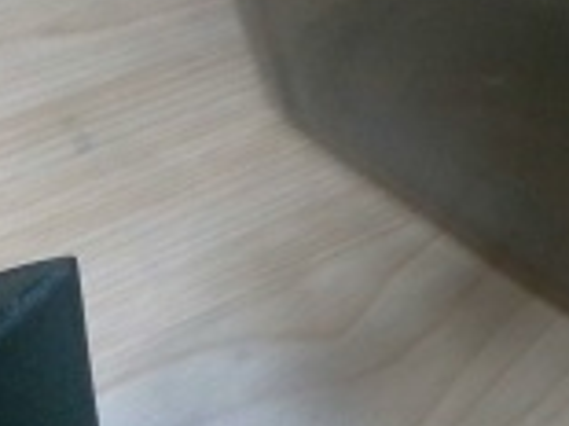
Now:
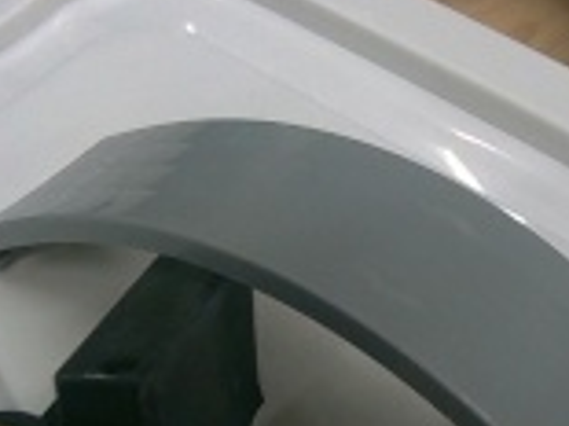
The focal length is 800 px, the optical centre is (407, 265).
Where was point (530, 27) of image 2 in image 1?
out of view
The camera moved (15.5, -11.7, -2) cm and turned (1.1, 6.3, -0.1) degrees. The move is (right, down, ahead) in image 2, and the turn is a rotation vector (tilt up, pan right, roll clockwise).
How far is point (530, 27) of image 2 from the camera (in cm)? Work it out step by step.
Match in image 1: out of view, so can't triangulate
Depth ~ 35.8 cm
